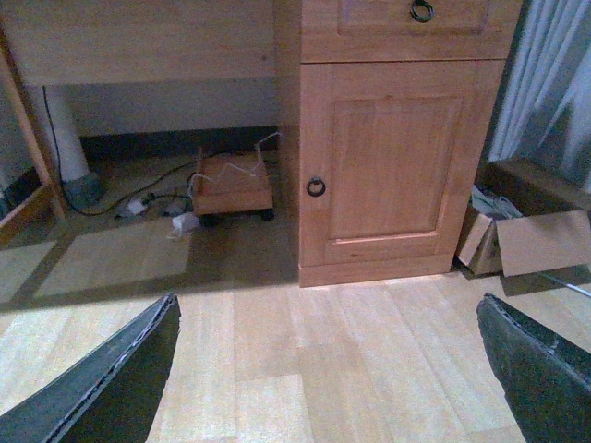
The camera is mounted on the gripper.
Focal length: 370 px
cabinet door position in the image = <392, 157>
